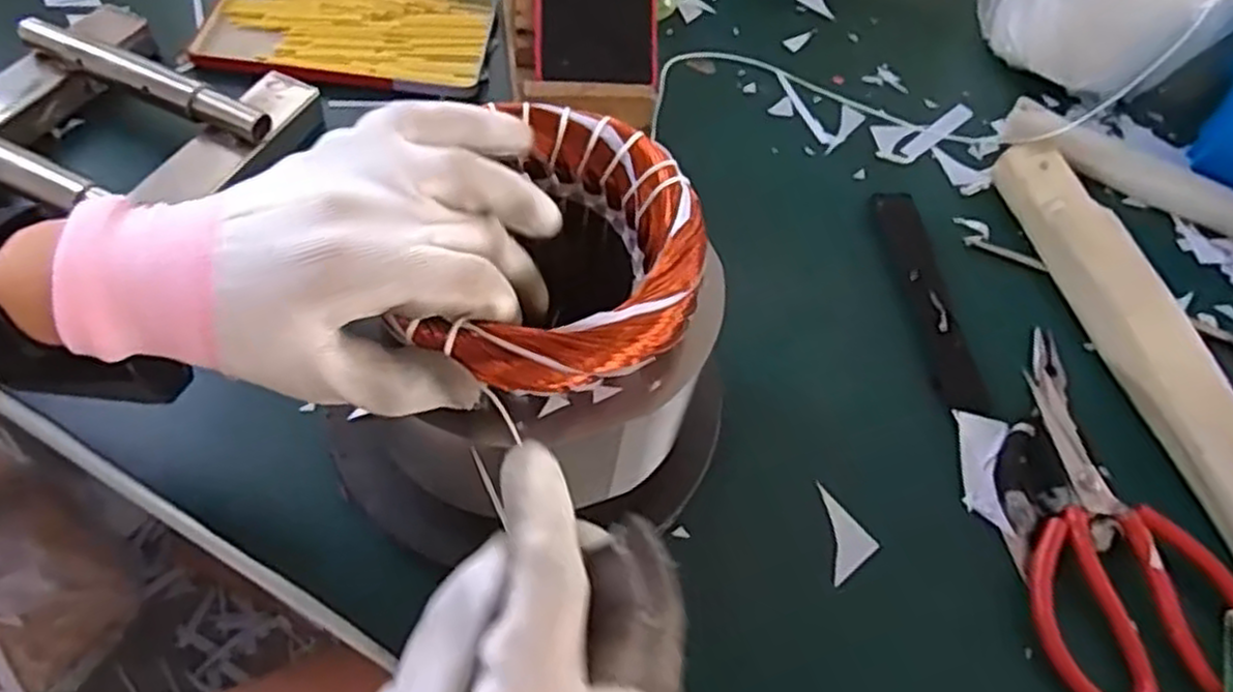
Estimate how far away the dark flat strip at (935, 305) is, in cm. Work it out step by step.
Endpoints: (884, 193), (969, 413)
Physical size ≈ 13.6 cm
Apparent size = √((969 - 884)² + (413 - 193)²) = 236 px
Focal length ≈ 780 px
Depth = focal length · physical size / apparent size = 780 · 13.6 / 236 = 44.9 cm
